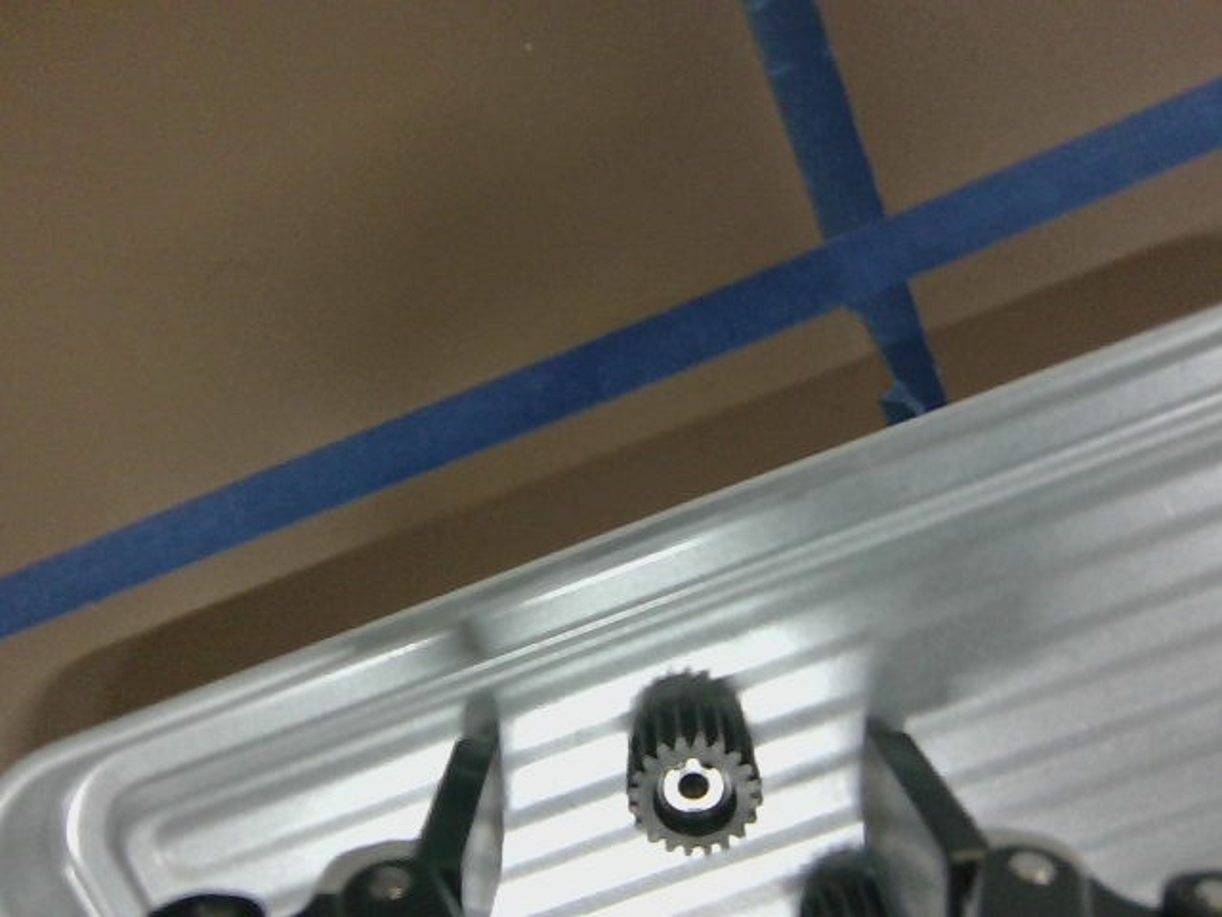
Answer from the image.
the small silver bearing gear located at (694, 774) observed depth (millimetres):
143
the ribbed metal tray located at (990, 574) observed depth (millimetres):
142
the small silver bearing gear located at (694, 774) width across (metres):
0.020
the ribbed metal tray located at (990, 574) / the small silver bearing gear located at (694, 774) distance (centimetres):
5.8
